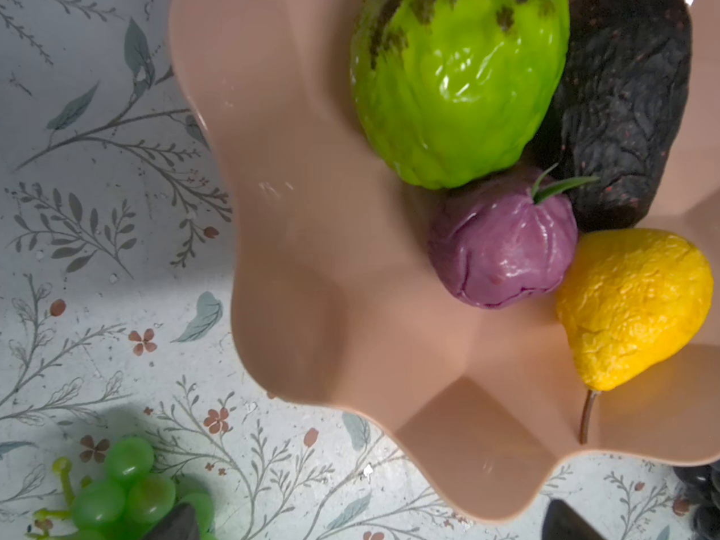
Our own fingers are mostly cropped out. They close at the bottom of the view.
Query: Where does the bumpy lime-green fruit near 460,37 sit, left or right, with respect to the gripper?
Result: Looks like right.
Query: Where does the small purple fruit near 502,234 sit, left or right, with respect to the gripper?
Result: Looks like right.
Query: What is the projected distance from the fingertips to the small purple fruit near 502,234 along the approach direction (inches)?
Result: Something like 2.8 in.
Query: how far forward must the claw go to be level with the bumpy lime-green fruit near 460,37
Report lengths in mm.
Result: Estimated 65 mm.
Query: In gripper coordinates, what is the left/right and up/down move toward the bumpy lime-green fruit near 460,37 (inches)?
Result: Go 1.0 in to the right and 4.0 in up.
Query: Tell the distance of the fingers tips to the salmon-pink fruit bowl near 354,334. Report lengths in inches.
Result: Looks like 2.9 in.
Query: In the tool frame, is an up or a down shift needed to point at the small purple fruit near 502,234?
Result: For pointing at the small purple fruit near 502,234, the required vertical shift in the gripper frame is up.
